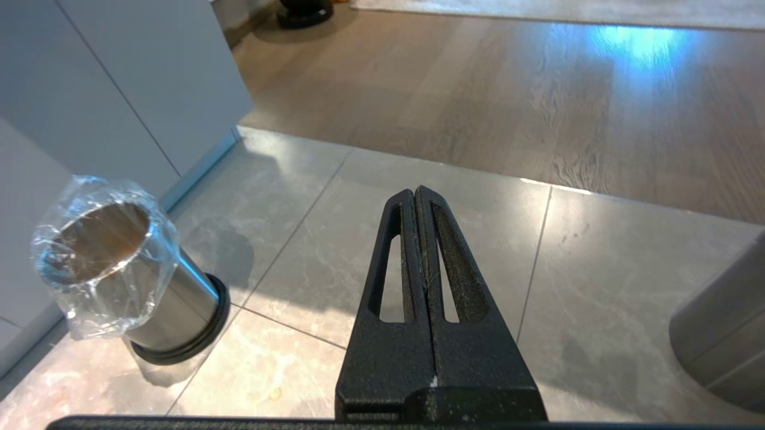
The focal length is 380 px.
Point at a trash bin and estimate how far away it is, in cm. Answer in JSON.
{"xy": [134, 291], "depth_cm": 63.6}
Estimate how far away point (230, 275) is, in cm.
93.1
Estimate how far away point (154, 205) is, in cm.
71.6
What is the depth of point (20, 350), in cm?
82.6
